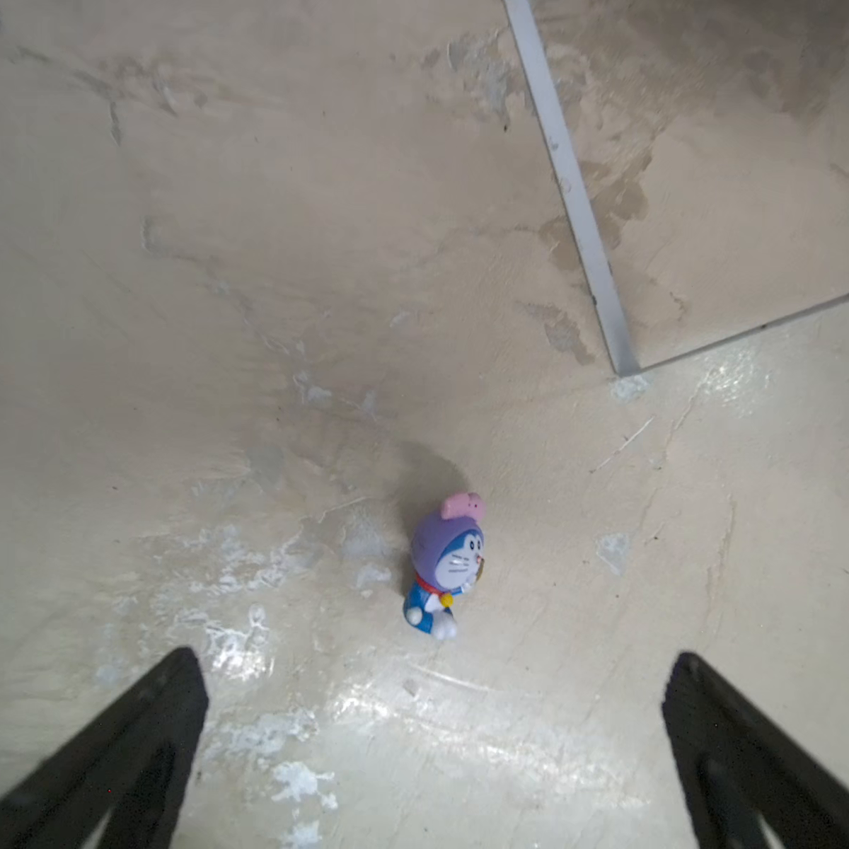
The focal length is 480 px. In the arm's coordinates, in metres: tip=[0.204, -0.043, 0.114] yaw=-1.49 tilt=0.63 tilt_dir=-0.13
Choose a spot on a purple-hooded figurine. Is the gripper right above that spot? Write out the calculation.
Purple-hooded figurine: pixel (445, 567)
Spot straight below the gripper: (397, 582)
Error right in the picture ≈ 0.015 m
Error up in the picture ≈ 0.010 m
Picture right, in the arm's axes = (cos(yaw), sin(yaw)) = (cos(-1.49), sin(-1.49)) = (0.081, -0.997)
Picture up, in the arm's axes = (-sin(yaw), cos(yaw)) = (0.997, 0.081)
Move = error right * picture right + error up * picture up = 0.015 * (0.081, -0.997) + 0.010 * (0.997, 0.081) = (0.011, -0.014) m
Goal = tip + move = (0.204, -0.043) + (0.011, -0.014) = (0.215, -0.057) m
Distance to move = sqrt(0.011^2 + (-0.014)^2) = 0.018 m
Lined up (within 0.02 m)? 0.018 < 0.02, so yes
